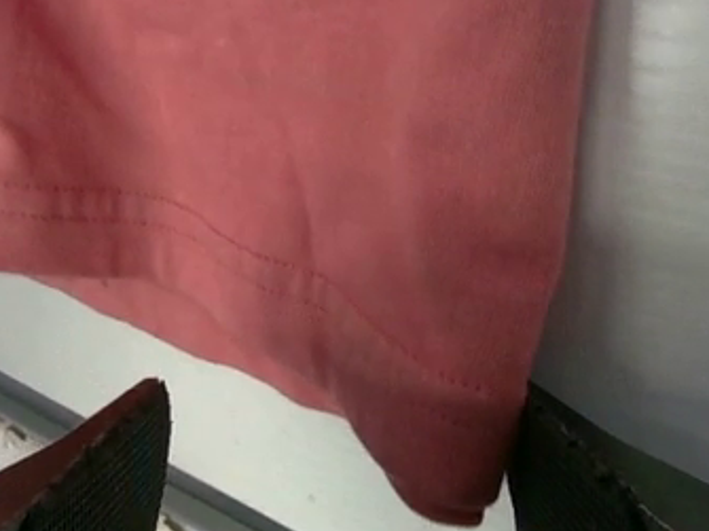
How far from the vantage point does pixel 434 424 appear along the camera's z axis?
0.427 ft

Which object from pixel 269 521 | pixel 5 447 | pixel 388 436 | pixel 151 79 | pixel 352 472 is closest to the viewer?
pixel 388 436

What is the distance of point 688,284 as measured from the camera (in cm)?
11.9

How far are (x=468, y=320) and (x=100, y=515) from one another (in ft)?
0.190

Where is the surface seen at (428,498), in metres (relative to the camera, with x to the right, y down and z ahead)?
(0.012, 0.038, 0.134)

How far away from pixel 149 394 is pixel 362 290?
0.132 feet

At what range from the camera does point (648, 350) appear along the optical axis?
127 millimetres

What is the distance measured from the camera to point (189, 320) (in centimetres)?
19.3

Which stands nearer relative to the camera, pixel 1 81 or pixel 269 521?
pixel 1 81

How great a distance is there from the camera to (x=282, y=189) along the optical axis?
0.499ft

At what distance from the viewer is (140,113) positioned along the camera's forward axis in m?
0.174

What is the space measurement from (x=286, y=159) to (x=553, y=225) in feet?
0.173

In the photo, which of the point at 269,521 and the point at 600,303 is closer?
the point at 600,303

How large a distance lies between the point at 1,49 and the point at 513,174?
4.48 inches

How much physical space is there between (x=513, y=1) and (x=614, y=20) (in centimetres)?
1.5

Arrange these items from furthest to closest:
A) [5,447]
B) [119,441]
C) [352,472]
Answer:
[5,447]
[352,472]
[119,441]

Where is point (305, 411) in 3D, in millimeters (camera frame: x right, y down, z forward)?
(-11, 34, 191)

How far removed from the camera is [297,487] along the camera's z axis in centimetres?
20.6

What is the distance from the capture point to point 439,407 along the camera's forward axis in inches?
5.07

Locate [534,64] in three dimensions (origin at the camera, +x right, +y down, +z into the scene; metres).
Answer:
(0.024, -0.027, 0.111)

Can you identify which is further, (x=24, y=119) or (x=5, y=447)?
(x=5, y=447)

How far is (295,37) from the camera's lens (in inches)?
5.41

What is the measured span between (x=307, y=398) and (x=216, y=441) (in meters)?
0.062
